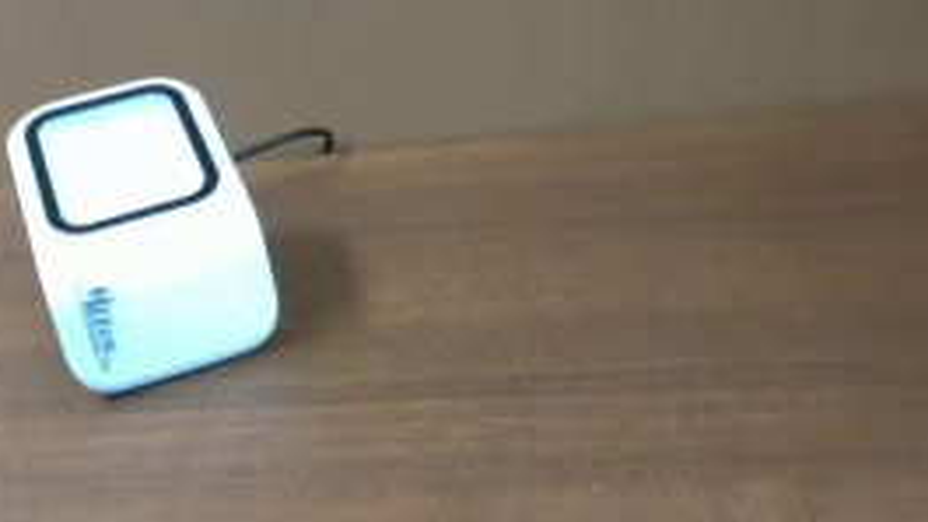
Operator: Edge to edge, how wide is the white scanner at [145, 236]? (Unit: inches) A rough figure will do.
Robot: 3 inches
